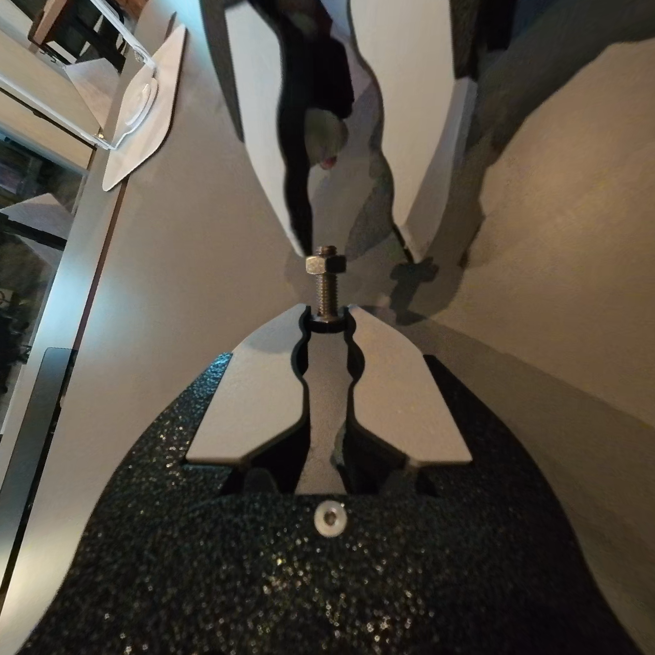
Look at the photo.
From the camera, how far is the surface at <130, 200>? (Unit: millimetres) 351
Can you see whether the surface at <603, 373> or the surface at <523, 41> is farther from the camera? surface at <523, 41>
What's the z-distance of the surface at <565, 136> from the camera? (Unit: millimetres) 116
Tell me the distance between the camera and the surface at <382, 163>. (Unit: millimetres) 161
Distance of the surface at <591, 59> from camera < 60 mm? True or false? False
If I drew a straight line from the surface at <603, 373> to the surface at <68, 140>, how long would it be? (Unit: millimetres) 4546
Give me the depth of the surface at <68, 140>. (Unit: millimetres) 2961
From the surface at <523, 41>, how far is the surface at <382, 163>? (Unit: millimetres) 82
